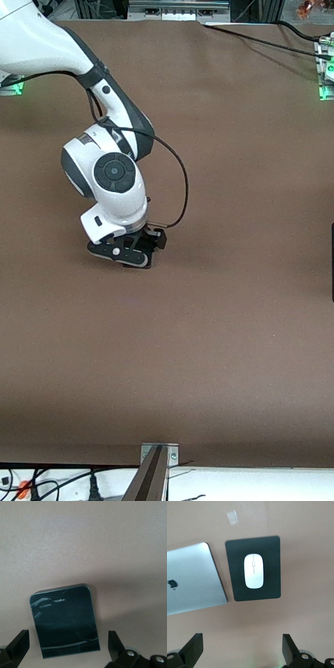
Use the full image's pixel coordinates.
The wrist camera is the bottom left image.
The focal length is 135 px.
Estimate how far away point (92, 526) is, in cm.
16.0
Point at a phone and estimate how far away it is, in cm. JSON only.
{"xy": [64, 620], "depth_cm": 16.0}
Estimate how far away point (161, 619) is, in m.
0.170
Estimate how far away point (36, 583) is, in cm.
17.0
